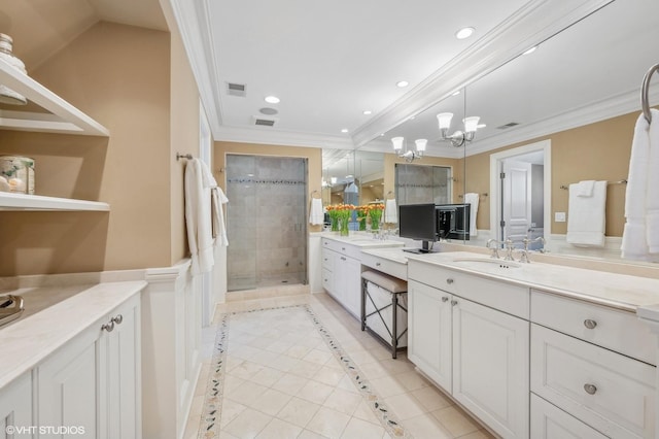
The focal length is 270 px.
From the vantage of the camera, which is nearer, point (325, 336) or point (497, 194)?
point (497, 194)

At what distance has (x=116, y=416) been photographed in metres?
1.14

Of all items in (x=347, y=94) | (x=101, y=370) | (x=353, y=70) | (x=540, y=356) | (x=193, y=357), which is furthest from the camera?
(x=347, y=94)

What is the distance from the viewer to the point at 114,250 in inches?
55.2

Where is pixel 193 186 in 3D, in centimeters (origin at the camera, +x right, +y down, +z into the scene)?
(-88, -22, 175)

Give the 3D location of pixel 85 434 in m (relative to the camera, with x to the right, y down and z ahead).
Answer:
(-0.83, 0.74, 0.93)

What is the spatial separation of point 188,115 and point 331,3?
48.5 inches

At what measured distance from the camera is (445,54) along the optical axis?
2197 millimetres

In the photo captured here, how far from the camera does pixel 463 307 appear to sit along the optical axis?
5.40 ft

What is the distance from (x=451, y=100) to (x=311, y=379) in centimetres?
265

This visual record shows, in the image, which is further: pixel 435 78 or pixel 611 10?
pixel 435 78

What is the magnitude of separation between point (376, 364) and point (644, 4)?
2713 mm

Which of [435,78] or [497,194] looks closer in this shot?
[497,194]

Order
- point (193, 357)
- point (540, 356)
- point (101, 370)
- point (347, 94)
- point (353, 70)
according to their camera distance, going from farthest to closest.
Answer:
1. point (347, 94)
2. point (353, 70)
3. point (193, 357)
4. point (540, 356)
5. point (101, 370)

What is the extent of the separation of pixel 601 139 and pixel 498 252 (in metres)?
0.90

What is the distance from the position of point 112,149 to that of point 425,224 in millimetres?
2385

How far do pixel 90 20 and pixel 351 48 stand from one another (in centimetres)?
163

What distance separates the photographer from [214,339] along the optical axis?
2809mm

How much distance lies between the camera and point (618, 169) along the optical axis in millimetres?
1427

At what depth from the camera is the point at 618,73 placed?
4.73 feet

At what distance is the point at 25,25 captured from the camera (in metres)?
1.20

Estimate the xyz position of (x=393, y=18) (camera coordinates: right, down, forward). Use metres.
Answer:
(0.43, -1.34, 1.82)

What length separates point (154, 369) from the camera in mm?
1432
